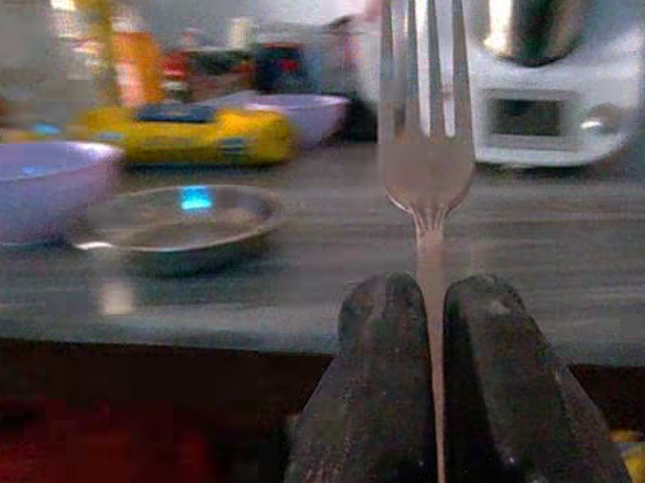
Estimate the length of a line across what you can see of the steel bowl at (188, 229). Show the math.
True size ~ 15.0 cm
Edges: (70, 240), (282, 221)
Size in the image = sqrt((282 - 70)**2 + (240 - 221)**2) = 213 px
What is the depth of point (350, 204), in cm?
53.0
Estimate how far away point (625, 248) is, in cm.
44.4
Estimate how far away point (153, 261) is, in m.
0.365
